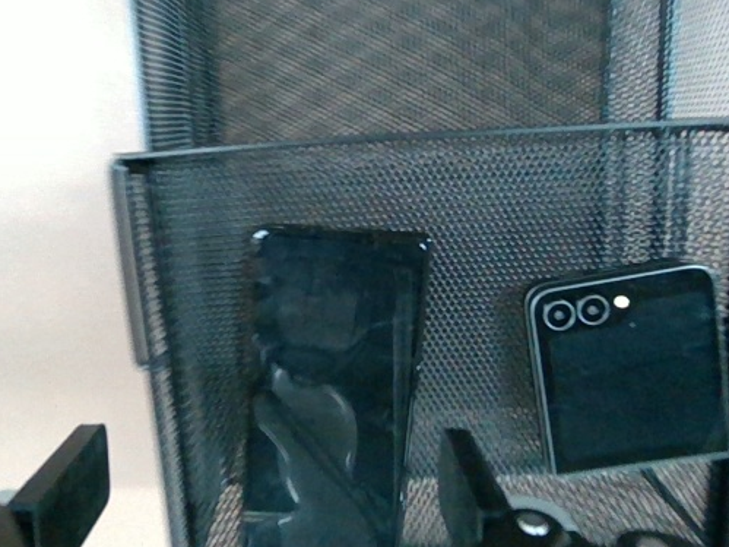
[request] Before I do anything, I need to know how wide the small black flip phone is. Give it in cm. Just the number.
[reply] 7.4
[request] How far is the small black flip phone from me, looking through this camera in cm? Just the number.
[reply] 22.3
